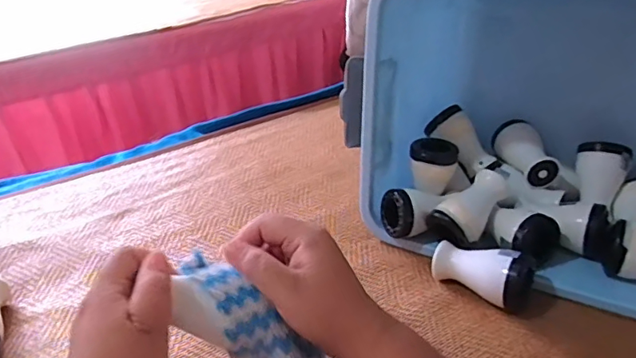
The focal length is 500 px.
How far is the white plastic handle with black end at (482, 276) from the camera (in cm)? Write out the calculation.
Edge pixels: (436, 246), (530, 288)
Physical span: about 10.9 cm
Span in the image = sqrt((530 - 436)^2 + (288 - 246)^2) = 103 px
Distance = focal length * physical span / span in the image = 500 * 10.9 / 103 = 52.9 cm
